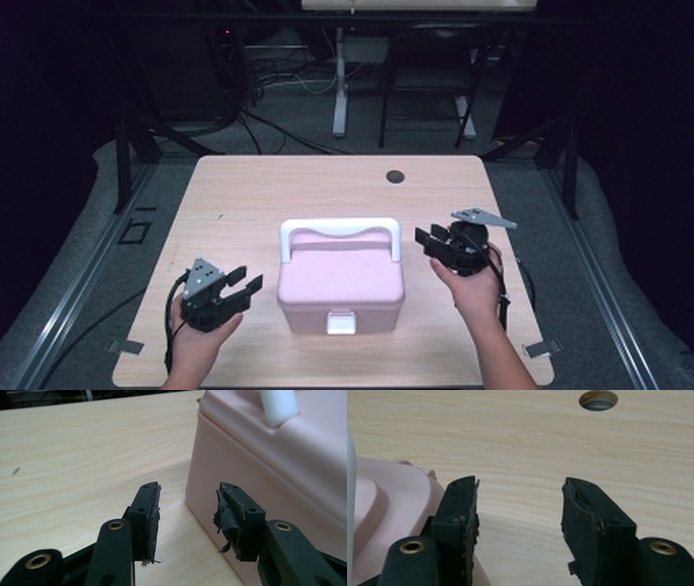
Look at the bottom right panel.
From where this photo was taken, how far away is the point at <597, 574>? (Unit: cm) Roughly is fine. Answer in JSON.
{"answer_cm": 8}

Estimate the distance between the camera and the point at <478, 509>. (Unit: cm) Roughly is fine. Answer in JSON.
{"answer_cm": 31}

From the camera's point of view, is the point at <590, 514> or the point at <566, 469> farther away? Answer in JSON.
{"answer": "point at <566, 469>"}

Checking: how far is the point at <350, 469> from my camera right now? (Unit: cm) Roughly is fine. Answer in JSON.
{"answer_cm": 10}

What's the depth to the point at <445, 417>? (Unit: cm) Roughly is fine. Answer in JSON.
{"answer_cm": 43}

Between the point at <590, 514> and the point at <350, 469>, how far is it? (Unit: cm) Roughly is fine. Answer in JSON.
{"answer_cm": 8}

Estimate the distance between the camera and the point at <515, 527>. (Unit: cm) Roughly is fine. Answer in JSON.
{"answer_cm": 29}

